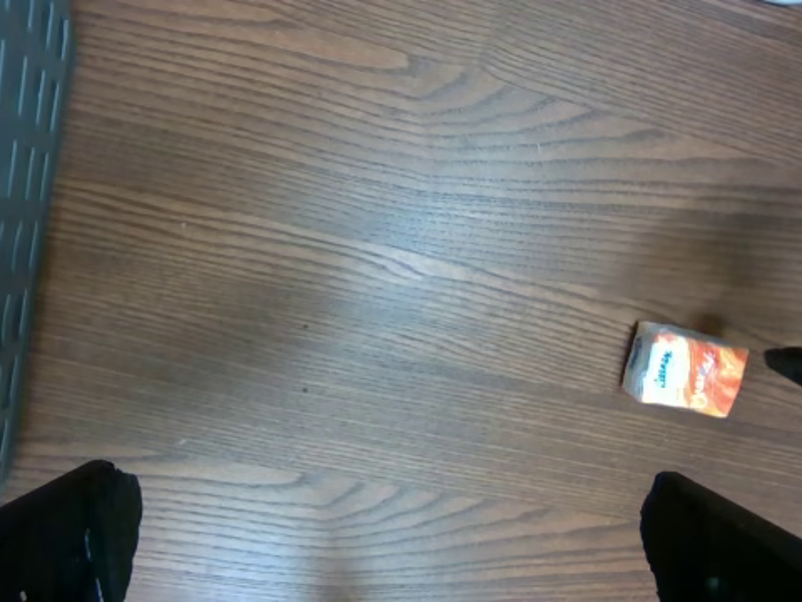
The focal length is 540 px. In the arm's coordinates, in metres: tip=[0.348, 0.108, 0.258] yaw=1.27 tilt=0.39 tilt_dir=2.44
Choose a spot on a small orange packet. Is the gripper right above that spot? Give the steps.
Small orange packet: at (685, 367)
Where the gripper would land: (320, 313)
Gap right in the picture ≈ 0.248 m
Gap up in the picture ≈ -0.035 m
Picture right, in the arm's axes = (cos(yaw), sin(yaw)) = (cos(1.27), sin(1.27)) = (0.296, 0.955)
Picture up, in the arm's axes = (-sin(yaw), cos(yaw)) = (-0.955, 0.296)
Move = gap right * picture right + gap up * picture up = 0.248 * (0.296, 0.955) + (-0.035) * (-0.955, 0.296) = (0.107, 0.226) m
Target = tip + move = (0.348, 0.108) + (0.107, 0.226) = (0.455, 0.334) m
Length of the move = sqrt(0.107^2 + 0.226^2) = 0.250 m
Lined up (within 0.02 m)? 0.250 >= 0.02, so no
